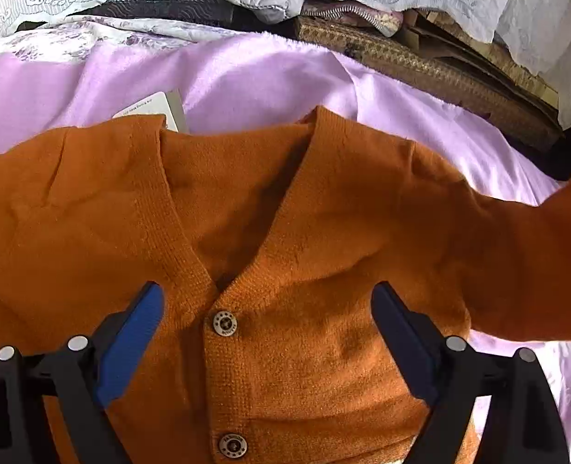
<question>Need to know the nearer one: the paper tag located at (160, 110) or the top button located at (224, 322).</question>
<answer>The top button</answer>
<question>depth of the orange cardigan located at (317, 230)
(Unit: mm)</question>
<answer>About 158 millimeters</answer>
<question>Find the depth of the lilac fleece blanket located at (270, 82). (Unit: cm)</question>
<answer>About 19.9 centimeters</answer>
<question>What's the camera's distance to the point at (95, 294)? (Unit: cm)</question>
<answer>About 11.4 centimeters</answer>
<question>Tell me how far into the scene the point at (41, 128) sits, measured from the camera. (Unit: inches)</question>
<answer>About 5.8 inches</answer>
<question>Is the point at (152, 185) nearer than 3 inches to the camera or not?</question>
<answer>Nope</answer>
